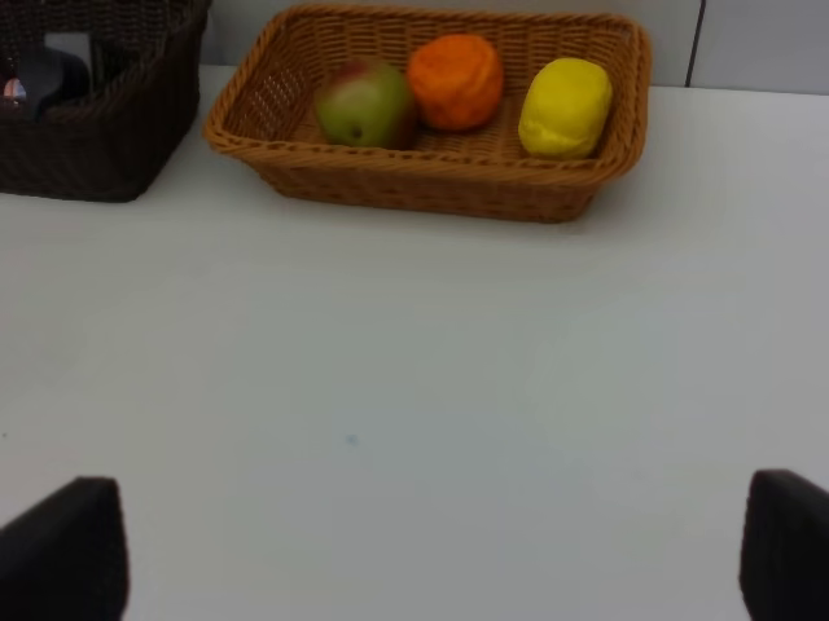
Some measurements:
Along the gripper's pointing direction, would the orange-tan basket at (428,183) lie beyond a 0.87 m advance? no
